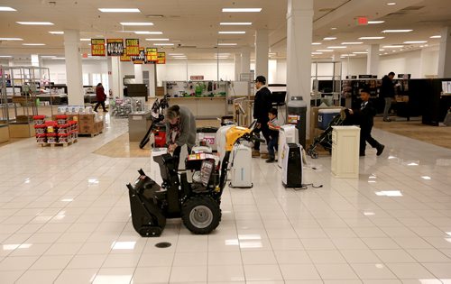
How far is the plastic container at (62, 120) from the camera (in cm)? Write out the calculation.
Opposite edges: (55, 119), (68, 119)
Real size ~ 34.4 cm
Size in the image = 68 - 55 = 13 px
Focal length ~ 390 px
Distance from the camera = focal length * real size / size in the image = 390 * 34.4 / 13 = 1032.0 cm
